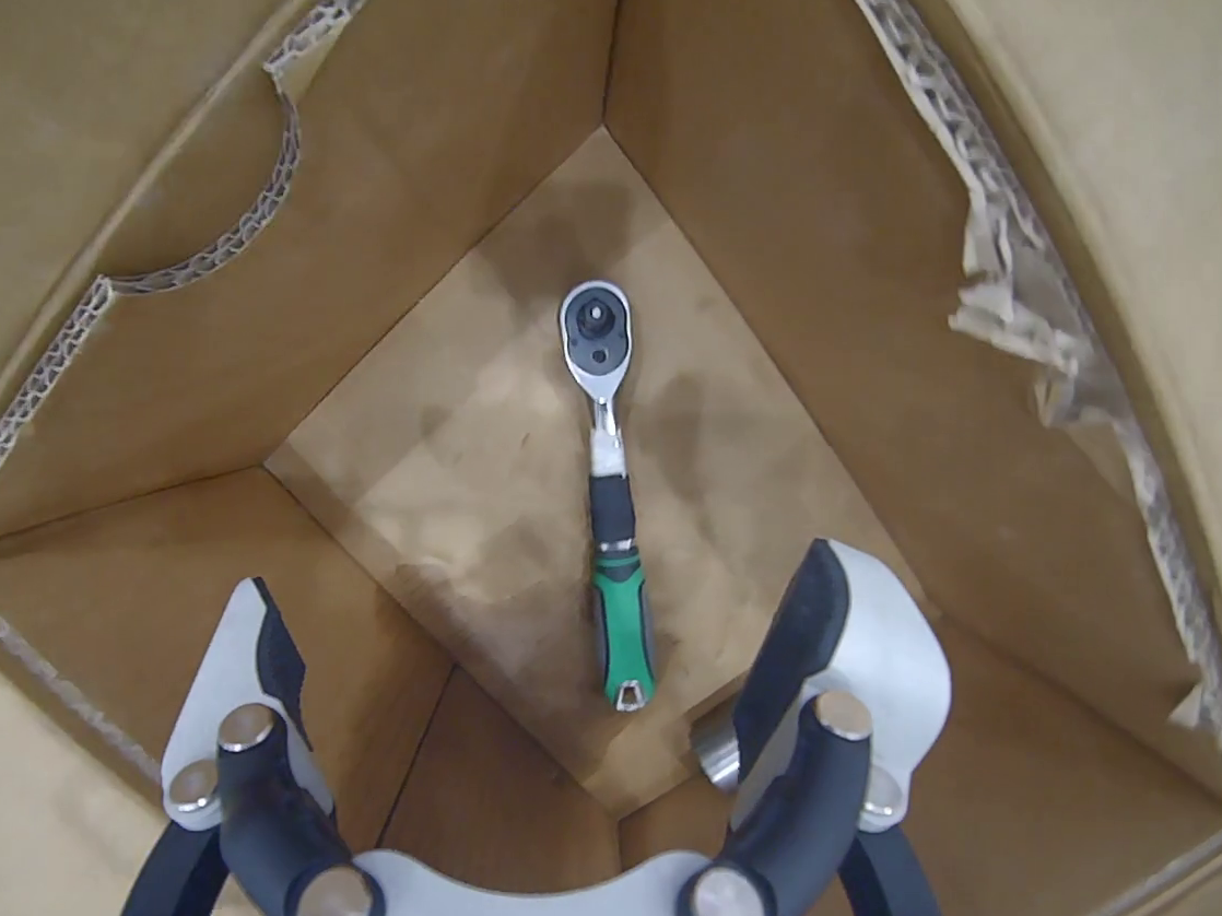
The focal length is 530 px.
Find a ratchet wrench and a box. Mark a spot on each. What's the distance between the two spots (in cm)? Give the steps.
Ratchet wrench: pixel (608, 496), depth: about 24.7 cm
Box: pixel (396, 166), depth: about 14.1 cm
Gap across the image: about 11.0 cm
Depth gap = 24.7 - 14.1 = 10.6 cm
Straight-line distance = sqrt(gap across the image^2 + depth gap^2) = sqrt(11.0^2 + 10.6^2) = 15.3 cm
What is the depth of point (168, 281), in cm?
11.8
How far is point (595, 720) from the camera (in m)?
0.300
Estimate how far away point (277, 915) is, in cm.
6.1
